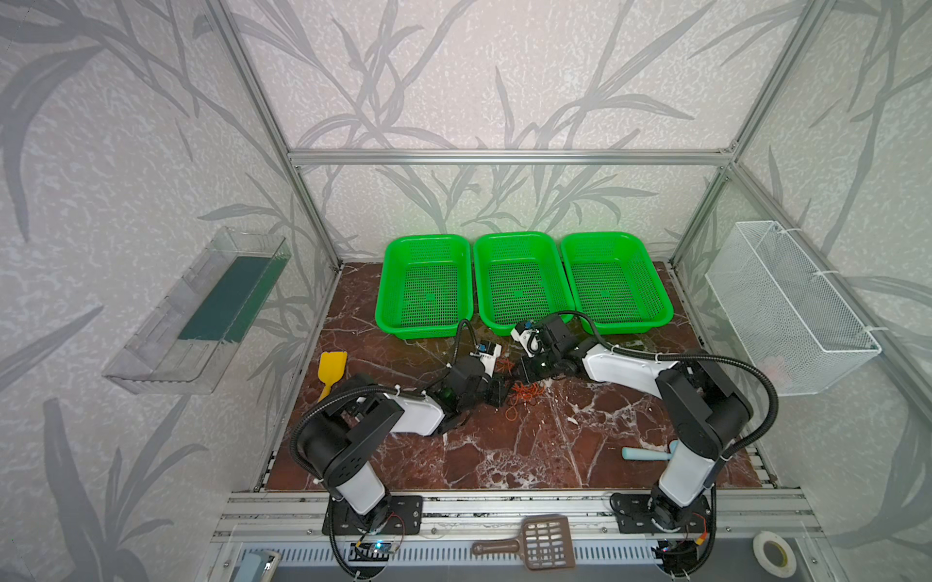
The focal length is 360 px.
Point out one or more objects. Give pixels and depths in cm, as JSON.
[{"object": "orange cable", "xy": [540, 401], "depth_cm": 92.0}, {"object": "brown slotted spatula", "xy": [545, 543], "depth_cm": 72.5}, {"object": "aluminium rail base", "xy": [742, 516], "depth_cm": 76.8}, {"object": "white wire mesh basket", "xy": [810, 345], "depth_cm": 61.7}, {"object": "white tape roll", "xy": [763, 537], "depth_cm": 71.9}]
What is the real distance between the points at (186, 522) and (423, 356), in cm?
56.6
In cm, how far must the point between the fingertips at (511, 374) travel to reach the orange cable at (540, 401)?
10.3
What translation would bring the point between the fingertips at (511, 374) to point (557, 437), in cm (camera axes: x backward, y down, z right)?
5.5, 14.1, 10.8
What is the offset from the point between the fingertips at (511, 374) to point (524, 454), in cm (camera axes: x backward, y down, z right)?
8.2, 16.9, 2.7
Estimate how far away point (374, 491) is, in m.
0.63
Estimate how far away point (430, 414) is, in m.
0.64
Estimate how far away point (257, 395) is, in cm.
87.5
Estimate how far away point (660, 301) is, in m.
1.03
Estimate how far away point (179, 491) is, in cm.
65.8
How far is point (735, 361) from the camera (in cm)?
47.9
